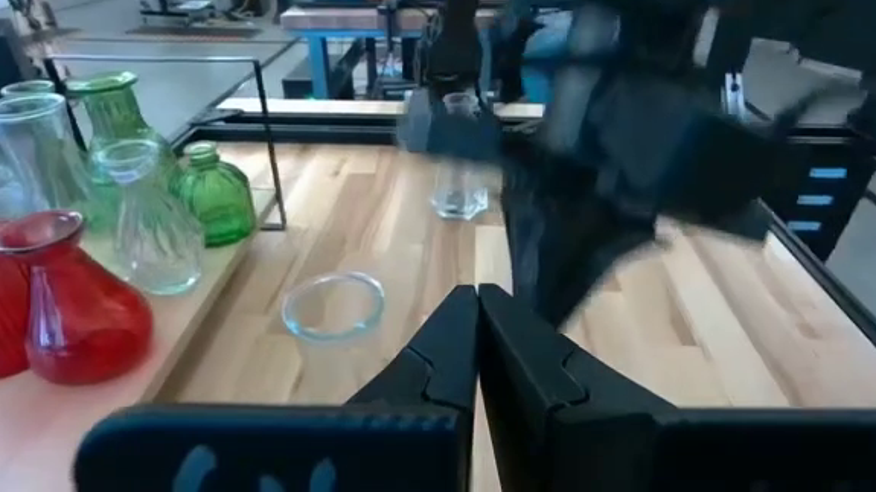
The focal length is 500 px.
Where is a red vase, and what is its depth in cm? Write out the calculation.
Position in the image: (89, 334)
Edge pixels: (52, 211), (102, 379)
Apparent span = √((102 − 52)² + (379 − 211)²) = 175 px
Physical span ≈ 10.4 cm
Depth = focal length × physical span ÷ apparent span = 500 × 10.4 ÷ 175 = 29.7 cm
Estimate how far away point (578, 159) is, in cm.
21.1
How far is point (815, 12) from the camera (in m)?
0.16
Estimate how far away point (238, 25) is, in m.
4.98
